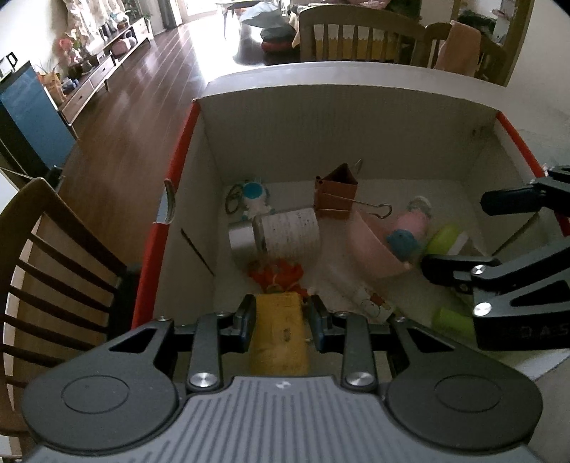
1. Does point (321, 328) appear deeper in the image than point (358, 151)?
no
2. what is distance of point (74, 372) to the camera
about 4.9cm
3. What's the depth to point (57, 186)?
about 135.8cm
